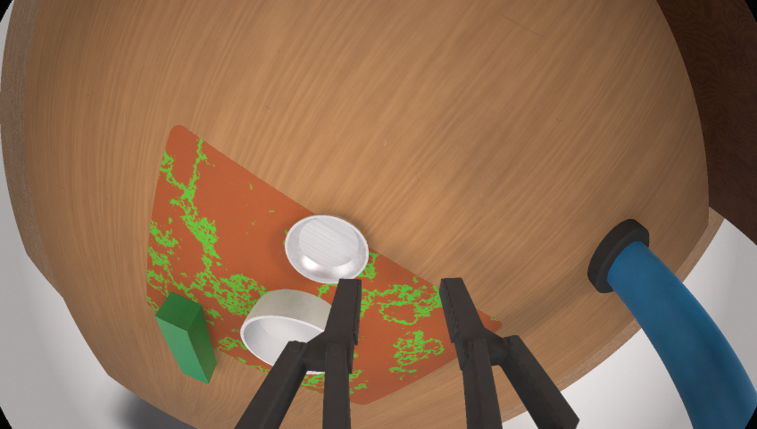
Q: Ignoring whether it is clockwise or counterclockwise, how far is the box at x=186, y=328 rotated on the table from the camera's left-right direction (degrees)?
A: about 71 deg
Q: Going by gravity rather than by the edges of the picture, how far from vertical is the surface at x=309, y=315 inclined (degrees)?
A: about 6 deg
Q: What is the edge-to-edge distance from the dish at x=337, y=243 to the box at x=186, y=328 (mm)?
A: about 149 mm
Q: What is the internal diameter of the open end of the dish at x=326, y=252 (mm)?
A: about 57 mm
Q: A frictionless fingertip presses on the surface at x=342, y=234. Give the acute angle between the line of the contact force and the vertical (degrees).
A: about 0 deg
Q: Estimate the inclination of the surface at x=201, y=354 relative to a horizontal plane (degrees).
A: about 89 deg
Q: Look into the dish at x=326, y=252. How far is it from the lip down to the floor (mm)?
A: about 11 mm
